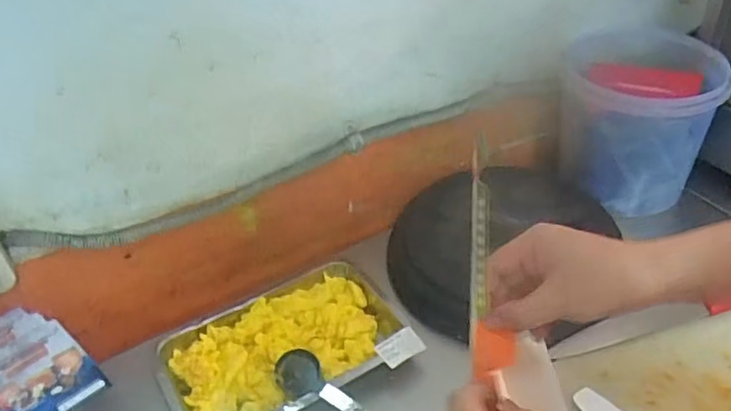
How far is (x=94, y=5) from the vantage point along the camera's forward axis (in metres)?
0.728

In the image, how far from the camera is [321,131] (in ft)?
2.974

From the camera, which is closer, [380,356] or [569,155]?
[380,356]

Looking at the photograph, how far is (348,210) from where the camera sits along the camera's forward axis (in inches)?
40.73

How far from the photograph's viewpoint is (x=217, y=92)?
82.1 cm

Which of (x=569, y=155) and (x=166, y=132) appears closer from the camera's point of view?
(x=166, y=132)

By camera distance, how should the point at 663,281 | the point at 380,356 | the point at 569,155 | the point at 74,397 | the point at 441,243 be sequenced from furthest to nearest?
1. the point at 569,155
2. the point at 441,243
3. the point at 380,356
4. the point at 74,397
5. the point at 663,281

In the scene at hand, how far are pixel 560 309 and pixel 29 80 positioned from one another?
671 millimetres

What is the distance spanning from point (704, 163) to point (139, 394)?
934 mm

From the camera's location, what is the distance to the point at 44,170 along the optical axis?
842 mm

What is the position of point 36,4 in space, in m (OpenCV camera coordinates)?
(-0.358, -0.220, 0.726)

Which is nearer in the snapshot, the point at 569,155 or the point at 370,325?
the point at 370,325

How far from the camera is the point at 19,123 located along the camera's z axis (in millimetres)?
807

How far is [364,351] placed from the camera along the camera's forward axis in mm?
824

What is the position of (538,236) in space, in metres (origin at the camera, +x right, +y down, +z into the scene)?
(0.132, 0.023, 0.461)

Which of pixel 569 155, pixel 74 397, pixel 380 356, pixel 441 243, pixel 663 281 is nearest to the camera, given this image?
pixel 663 281

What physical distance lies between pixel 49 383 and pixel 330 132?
0.470 m

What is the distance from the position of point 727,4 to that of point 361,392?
77.9 cm

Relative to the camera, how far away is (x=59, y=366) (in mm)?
732

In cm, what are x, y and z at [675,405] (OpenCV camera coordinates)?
(37.4, 24.2, 70.7)

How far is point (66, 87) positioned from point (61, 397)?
14.20 inches

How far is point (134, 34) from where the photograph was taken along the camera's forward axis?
0.756 metres

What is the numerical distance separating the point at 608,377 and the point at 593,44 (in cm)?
54.6
